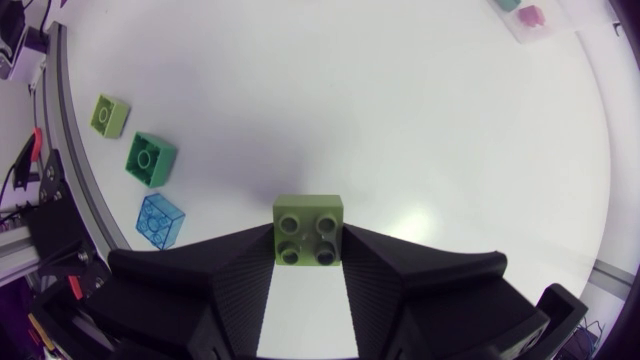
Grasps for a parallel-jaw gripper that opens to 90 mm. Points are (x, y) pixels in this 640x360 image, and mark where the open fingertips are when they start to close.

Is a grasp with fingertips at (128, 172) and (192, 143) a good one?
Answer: Yes

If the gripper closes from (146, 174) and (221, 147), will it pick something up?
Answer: No

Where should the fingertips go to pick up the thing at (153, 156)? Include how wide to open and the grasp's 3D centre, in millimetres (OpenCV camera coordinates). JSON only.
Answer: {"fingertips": [[130, 140], [191, 173]], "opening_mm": 72, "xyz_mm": [-119, -10, 148]}

